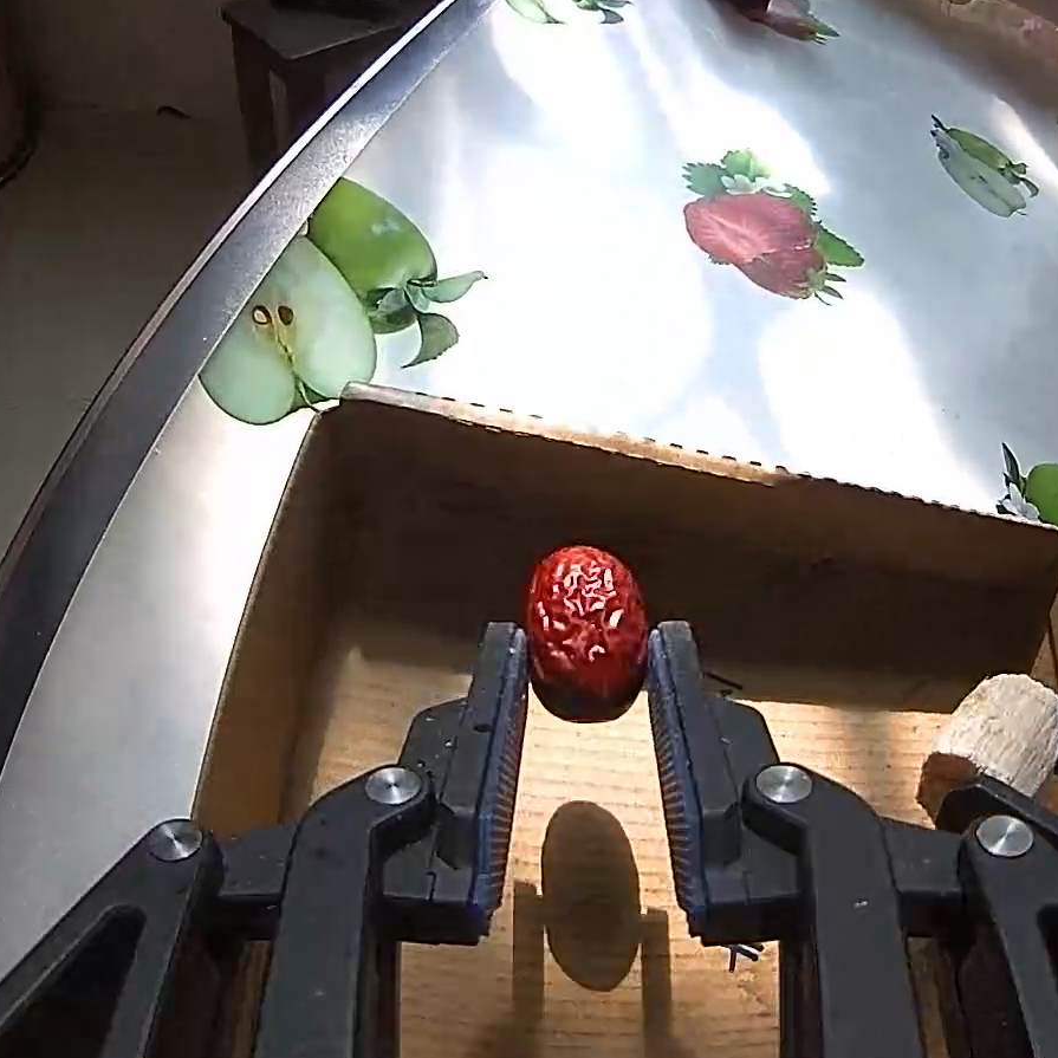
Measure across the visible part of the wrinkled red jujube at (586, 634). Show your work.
Real size ≈ 3.1 cm
Opposite edges: (586, 545), (586, 722)
Size in pixels = 722 - 545 = 177 px
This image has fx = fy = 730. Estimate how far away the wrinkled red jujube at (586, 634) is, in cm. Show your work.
Distance from the camera = focal length * real size / size in pixels = 730 * 3.1 / 177 = 12.8 cm
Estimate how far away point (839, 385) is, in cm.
23.4
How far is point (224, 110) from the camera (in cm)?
131.8
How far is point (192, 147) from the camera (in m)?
1.30
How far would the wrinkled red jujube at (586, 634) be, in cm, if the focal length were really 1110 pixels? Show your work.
Distance from the camera = focal length * real size / size in pixels = 1110 * 3.1 / 177 = 19.4 cm
